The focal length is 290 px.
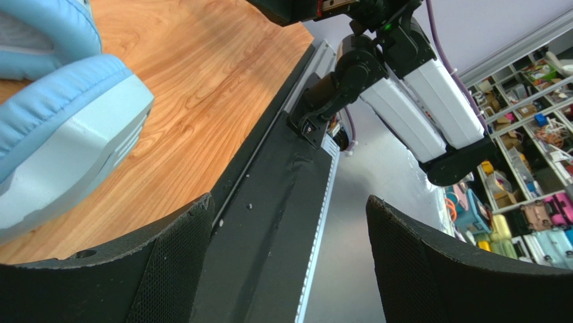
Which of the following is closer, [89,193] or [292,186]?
[89,193]

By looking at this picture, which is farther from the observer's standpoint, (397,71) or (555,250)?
(555,250)

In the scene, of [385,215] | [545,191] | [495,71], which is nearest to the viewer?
[385,215]

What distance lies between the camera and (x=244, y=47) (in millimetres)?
463

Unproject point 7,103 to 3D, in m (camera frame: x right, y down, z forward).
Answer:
(-0.126, -0.027, 0.128)

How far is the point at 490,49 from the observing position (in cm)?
66.3

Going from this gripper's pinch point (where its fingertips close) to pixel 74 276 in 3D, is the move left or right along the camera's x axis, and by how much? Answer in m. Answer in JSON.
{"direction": "left", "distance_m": 0.039}

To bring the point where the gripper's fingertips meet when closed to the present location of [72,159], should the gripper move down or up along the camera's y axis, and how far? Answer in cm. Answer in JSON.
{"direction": "up", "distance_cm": 2.1}

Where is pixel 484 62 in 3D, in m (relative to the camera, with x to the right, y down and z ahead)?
(0.457, -0.240, 0.679)

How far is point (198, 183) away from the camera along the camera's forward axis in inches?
11.41

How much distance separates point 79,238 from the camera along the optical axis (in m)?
0.200

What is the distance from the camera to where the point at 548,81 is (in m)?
4.105

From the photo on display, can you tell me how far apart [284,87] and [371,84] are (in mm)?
147

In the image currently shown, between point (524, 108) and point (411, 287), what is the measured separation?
5468mm

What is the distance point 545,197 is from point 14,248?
4853 millimetres

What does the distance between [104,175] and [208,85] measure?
21.9cm

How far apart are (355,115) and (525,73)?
5237 mm

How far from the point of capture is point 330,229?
400 mm

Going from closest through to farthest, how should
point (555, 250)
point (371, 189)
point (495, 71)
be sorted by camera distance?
point (371, 189), point (495, 71), point (555, 250)

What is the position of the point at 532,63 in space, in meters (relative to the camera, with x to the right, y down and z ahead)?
(3.701, -1.531, 4.385)

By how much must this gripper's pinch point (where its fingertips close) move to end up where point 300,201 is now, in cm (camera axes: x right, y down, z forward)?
(1.4, 2.9, 23.3)

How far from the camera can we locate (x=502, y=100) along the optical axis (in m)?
4.501

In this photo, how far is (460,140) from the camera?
46.6 cm

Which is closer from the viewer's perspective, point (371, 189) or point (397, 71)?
point (397, 71)

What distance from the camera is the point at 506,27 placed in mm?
631

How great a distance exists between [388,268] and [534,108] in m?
5.419

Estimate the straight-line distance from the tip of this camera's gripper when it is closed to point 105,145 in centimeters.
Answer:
10.0
